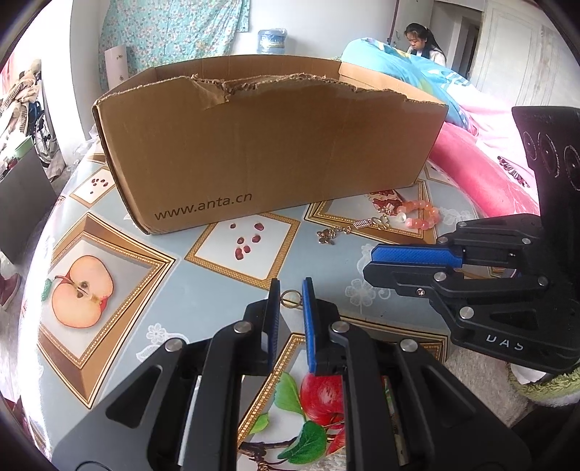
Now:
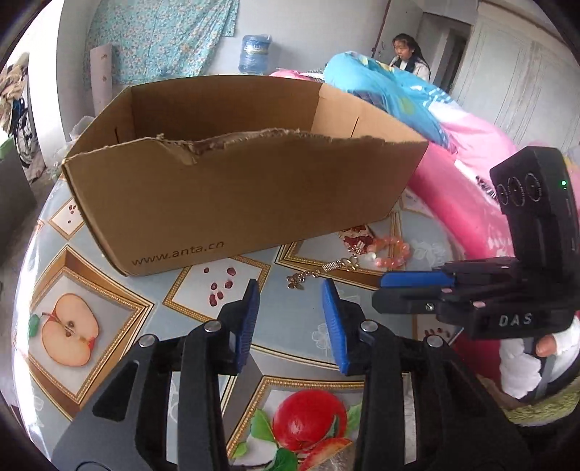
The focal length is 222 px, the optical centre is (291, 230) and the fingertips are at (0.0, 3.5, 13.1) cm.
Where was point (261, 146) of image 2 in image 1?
[291, 89]
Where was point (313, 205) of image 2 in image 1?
[342, 159]
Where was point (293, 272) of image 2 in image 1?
[323, 228]
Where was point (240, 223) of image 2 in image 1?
[270, 172]
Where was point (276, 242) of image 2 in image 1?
[305, 200]
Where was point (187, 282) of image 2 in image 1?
[212, 237]
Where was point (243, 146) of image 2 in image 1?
[273, 87]
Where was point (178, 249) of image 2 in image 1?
[205, 201]
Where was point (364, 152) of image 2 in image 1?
[387, 108]
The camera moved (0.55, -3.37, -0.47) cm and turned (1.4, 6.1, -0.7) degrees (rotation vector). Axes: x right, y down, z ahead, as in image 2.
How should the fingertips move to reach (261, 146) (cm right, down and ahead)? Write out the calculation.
Same point in image 1: (291, 89)
Lens distortion: too large to triangulate
Depth by eye ≈ 12.0 cm
Right of the camera ≈ -1.7 cm
Down from the camera ≈ -4.8 cm
Offset = (right, down, depth) − fingertips = (-1.7, -4.8, 12.0) − (0.0, 3.5, 13.1) = (-1.7, -8.3, -1.1) cm
Would closing now pinch that exact spot? no
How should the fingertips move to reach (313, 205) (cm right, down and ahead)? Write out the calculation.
Same point in image 1: (342, 159)
Lens distortion: too large to triangulate
Depth by eye ≈ 18.6 cm
Right of the camera = (x − centre x) × depth / focal length = (313 − 291) × 18.6 / 222 = 1.8 cm
Down from the camera = (y − centre y) × depth / focal length = (205 − 230) × 18.6 / 222 = -2.1 cm
Offset = (right, down, depth) − fingertips = (1.8, -2.1, 18.6) − (0.0, 3.5, 13.1) = (1.8, -5.6, 5.5) cm
Would closing now pinch that exact spot? no
